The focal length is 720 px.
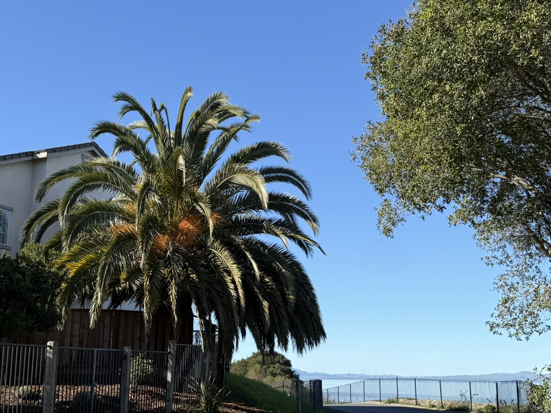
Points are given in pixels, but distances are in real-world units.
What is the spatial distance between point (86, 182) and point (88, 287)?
2.89 metres

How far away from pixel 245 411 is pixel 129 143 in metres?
8.94

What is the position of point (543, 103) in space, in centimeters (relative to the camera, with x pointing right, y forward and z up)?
(542, 1460, 207)

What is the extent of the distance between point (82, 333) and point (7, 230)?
4962 mm

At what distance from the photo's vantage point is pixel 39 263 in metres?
18.4

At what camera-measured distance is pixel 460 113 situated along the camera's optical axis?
1292 centimetres

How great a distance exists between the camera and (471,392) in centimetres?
3682

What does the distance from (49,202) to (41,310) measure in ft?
18.6

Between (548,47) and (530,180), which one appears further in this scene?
(530,180)

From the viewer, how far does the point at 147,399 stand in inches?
724

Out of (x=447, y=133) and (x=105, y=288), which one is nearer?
(x=447, y=133)

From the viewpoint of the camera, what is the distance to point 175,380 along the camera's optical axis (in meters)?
20.1

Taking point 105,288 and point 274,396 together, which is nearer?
point 105,288

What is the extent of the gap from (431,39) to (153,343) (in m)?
15.7

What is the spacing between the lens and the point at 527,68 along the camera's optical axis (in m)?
13.2

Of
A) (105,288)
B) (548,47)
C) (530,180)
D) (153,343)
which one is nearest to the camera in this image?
(548,47)

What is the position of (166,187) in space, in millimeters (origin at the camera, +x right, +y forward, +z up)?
(-3025, 20121, 521)

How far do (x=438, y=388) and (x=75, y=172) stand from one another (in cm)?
2776

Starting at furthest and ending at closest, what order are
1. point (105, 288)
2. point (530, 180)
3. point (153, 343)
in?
1. point (153, 343)
2. point (105, 288)
3. point (530, 180)

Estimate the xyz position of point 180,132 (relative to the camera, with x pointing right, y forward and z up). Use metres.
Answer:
(-2.77, 21.13, 2.15)

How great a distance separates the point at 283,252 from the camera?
2119cm

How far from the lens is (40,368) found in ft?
46.3

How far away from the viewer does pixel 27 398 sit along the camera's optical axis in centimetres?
1355
